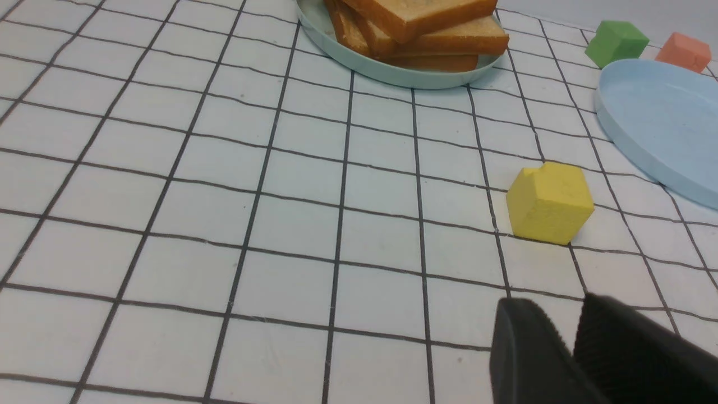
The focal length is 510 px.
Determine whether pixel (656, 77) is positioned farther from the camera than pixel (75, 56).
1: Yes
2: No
1: Yes
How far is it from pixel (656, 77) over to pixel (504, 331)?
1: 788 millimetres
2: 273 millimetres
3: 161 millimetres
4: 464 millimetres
4: 464 millimetres
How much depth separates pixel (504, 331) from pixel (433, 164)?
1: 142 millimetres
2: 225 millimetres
2: 225 millimetres
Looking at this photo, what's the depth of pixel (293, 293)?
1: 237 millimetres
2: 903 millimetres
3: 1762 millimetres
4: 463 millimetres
1: 237 millimetres
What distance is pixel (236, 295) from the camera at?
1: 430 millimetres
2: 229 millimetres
2: 229 millimetres
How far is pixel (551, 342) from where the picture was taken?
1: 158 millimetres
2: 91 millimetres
2: 91 millimetres
